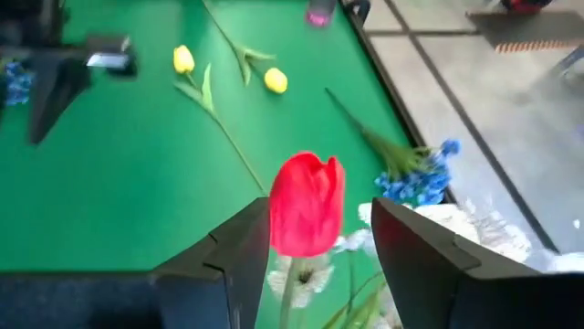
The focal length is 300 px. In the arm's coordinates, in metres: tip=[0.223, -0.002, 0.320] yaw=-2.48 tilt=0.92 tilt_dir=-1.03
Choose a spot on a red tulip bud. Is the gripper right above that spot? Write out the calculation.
Red tulip bud: at (307, 203)
Spot straight below the gripper: (316, 216)
Error right in the image ≈ -0.004 m
Error up in the image ≈ 0.004 m
Image right, in the arm's axes = (cos(yaw), sin(yaw)) = (cos(-2.48), sin(-2.48)) = (-0.789, -0.614)
Image up, in the arm's axes = (-sin(yaw), cos(yaw)) = (0.614, -0.789)
Move = error right * image right + error up * image up = -0.004 * (-0.789, -0.614) + 0.004 * (0.614, -0.789) = (0.006, -0.001) m
New position = tip + move = (0.223, -0.002) + (0.006, -0.001) = (0.229, -0.003) m
Distance to move = sqrt(0.006^2 + (-0.001)^2) = 0.006 m
Lined up (within 0.02 m)? 0.006 < 0.02, so yes
